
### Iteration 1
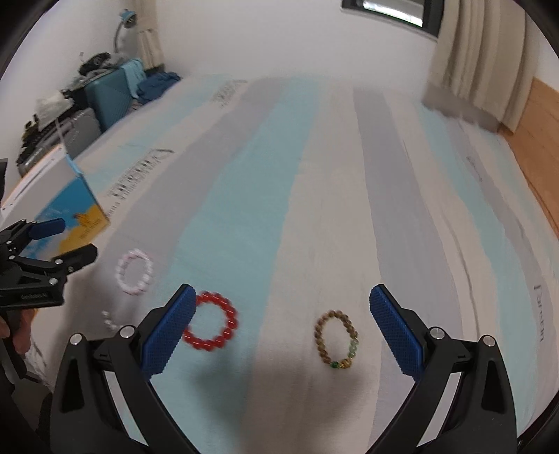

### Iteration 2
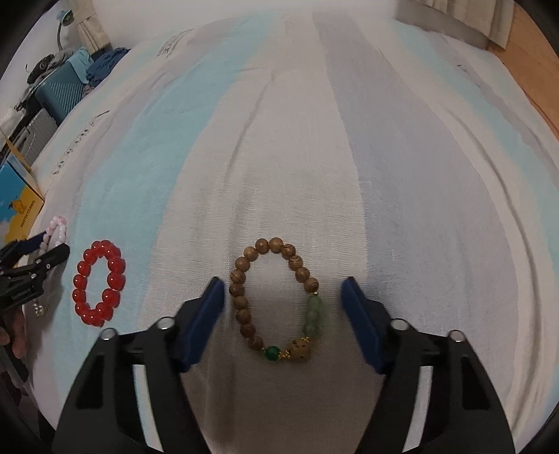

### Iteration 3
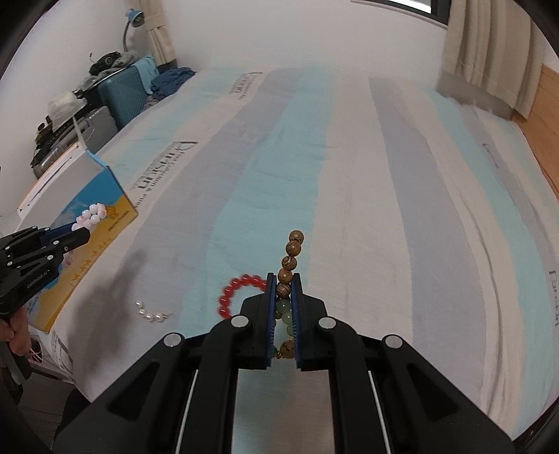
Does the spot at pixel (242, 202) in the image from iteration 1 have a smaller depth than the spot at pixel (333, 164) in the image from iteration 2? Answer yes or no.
no
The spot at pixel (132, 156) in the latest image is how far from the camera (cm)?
50 cm
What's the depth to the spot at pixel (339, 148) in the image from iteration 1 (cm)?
51 cm
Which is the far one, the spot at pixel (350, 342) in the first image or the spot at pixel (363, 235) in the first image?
the spot at pixel (363, 235) in the first image
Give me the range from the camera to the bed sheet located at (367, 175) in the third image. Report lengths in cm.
40 cm
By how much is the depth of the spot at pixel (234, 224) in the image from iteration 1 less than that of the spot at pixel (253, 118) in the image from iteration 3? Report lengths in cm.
24 cm
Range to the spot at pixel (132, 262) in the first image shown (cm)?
26 cm
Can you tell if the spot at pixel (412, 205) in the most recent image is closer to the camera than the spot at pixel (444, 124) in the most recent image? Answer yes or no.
yes
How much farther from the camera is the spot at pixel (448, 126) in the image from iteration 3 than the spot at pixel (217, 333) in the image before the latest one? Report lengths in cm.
45 cm
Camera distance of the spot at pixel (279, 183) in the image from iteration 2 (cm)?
15 cm
